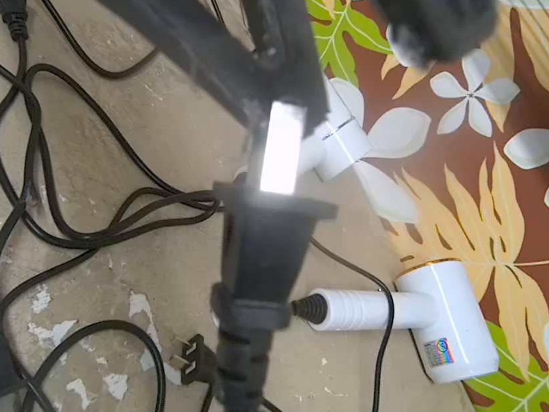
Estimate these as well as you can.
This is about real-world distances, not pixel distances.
* **distance between the spot at pixel x=380, y=266 and the spot at pixel x=360, y=219:** 57 mm.
* **closer to camera (the spot at pixel x=138, y=123 vs the spot at pixel x=532, y=78):** The spot at pixel x=138, y=123.
* **distance between the spot at pixel x=245, y=51 and the spot at pixel x=532, y=78:** 557 mm.
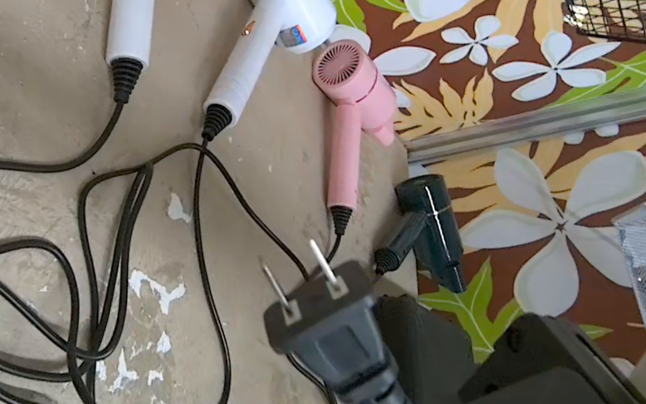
* **distance between the spot at pixel x=430, y=128 and the spot at pixel x=70, y=218:** 788 mm.
* **closer to camera (the spot at pixel x=430, y=128 vs the spot at pixel x=439, y=376):** The spot at pixel x=439, y=376.
* **distance between the spot at pixel x=219, y=318 and the spot at pixel x=330, y=94:** 344 mm.
